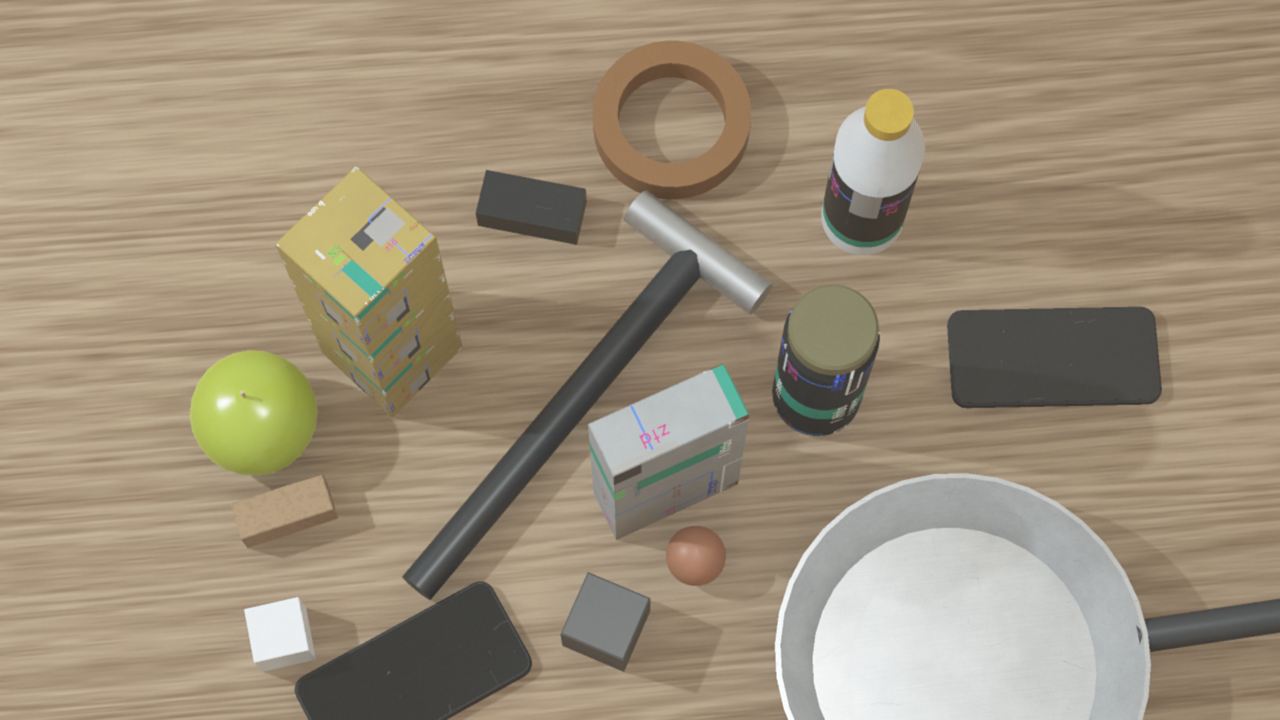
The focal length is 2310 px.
How far apart are the box @ (373, 290) and the jar @ (825, 360) in real space, point to point (meters)?
0.28 m.

What's the 3D distance the block @ (280, 634) to the surface at (950, 104) (meters)?
0.60 m.

Straight-line distance, the surface at (896, 650) to the surface at (438, 235) (meters)?
0.43 m.

Give an estimate of the distance between the surface at (1263, 453) and the surface at (794, 401). Answer in meters.
0.33 m.

